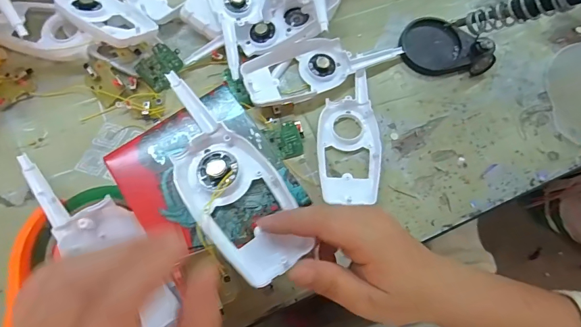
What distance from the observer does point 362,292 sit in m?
0.230

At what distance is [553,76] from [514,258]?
0.774m

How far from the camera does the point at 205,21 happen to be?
1.301ft

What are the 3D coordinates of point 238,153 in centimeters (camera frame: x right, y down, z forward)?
(-3.7, -0.7, 27.7)

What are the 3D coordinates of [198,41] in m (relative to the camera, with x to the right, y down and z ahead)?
(-0.101, -0.134, 0.423)

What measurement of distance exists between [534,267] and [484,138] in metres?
0.822

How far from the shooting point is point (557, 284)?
3.300ft

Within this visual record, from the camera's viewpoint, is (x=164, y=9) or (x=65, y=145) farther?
(x=164, y=9)

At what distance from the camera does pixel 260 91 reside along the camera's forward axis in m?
0.387

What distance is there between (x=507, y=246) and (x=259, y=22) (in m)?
0.945

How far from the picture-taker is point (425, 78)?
0.409m

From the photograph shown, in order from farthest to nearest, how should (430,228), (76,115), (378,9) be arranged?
(378,9) > (76,115) > (430,228)

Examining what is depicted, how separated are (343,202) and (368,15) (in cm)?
22.1

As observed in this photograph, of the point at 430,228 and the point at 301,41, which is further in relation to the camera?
the point at 301,41

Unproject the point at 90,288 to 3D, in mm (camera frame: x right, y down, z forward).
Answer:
(-77, 48, 148)

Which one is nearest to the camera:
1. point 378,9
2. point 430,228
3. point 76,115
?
point 430,228

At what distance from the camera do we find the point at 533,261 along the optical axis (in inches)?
39.81

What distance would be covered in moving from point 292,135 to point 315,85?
62 mm

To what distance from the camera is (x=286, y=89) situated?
401 millimetres

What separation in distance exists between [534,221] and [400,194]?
86.1cm

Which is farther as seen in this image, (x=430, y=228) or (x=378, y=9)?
(x=378, y=9)

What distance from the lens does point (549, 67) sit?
1.344ft

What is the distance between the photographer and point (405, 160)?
0.377 meters
